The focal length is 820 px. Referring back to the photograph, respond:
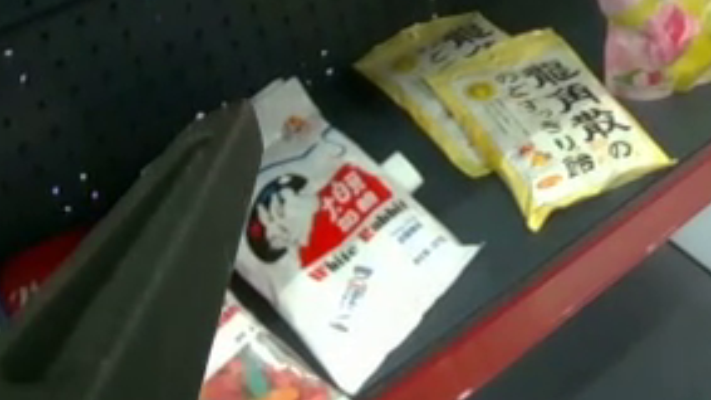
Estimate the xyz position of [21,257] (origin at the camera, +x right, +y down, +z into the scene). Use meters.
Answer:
(-0.242, 0.043, 0.678)

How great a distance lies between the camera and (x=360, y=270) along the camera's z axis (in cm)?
56.9

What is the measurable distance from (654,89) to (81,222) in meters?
0.48

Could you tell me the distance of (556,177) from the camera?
60.3cm

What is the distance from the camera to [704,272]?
37.42 inches

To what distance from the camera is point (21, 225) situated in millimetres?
688

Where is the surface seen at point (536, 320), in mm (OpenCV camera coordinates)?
(131, 88, 585)

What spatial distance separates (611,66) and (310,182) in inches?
10.59

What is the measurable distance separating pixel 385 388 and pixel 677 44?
14.08 inches

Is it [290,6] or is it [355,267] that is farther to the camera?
[290,6]

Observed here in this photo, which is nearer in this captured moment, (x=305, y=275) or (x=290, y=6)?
(x=305, y=275)

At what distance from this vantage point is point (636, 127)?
630 mm

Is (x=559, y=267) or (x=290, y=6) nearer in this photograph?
(x=559, y=267)

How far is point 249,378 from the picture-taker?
1.769 ft

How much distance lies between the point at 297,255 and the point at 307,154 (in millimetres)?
88

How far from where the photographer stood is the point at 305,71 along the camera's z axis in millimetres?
748

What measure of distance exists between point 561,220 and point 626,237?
5.2cm

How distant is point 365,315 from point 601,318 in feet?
1.58

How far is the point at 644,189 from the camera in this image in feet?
1.98

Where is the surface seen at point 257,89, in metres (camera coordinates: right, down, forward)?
(-0.079, -0.094, 0.731)

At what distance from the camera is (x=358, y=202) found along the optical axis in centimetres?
59.7
